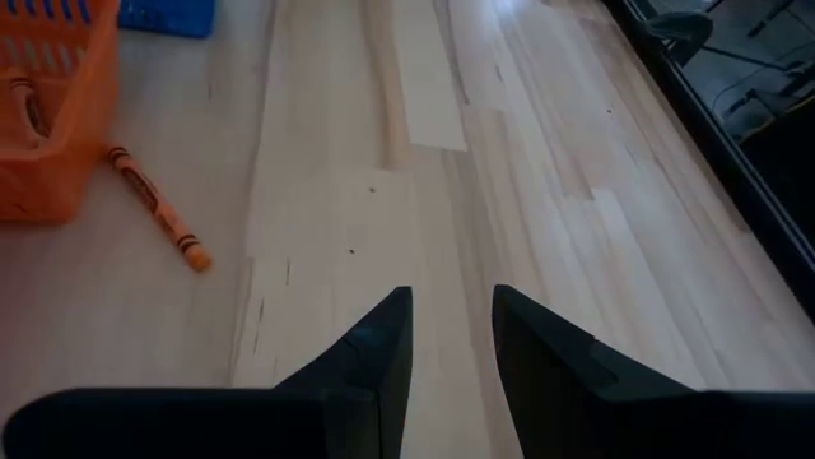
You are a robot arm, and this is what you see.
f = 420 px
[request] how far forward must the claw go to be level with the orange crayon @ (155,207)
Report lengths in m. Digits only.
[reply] 0.085
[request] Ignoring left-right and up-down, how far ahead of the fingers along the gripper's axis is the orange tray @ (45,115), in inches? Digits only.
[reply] 4.4
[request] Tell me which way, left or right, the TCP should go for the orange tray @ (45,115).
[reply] left
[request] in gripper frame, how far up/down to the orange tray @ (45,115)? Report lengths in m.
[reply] up: 0.038
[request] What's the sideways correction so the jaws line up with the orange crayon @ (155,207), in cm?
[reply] left: 12.9
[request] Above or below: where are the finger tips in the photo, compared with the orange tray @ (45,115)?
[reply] below
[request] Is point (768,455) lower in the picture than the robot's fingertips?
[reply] yes
